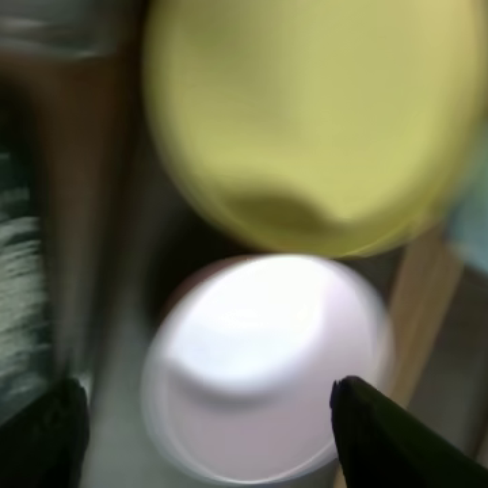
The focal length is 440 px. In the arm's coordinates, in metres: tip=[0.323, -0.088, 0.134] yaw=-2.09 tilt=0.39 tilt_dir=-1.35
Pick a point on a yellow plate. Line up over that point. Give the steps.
Yellow plate: at (321, 99)
Going straight down, the gripper lands at: (124, 258)
Offset right in the picture ≈ 0.107 m
Offset up in the picture ≈ 0.082 m
Picture right, in the arm's axes = (cos(yaw), sin(yaw)) = (cos(-2.09), sin(-2.09)) = (-0.496, -0.868)
Picture up, in the arm's axes = (-sin(yaw), cos(yaw)) = (0.868, -0.496)
Move = offset right × picture right + offset up × picture up = 0.107 × (-0.496, -0.868) + 0.082 × (0.868, -0.496) = (0.018, -0.134) m
Target = tip + move = (0.323, -0.088) + (0.018, -0.134) = (0.341, -0.222) m
Distance to move = √(0.018² + (-0.134)²) = 0.135 m
Lined up before the move (within 0.02 m)? 0.135 ≥ 0.02, so no
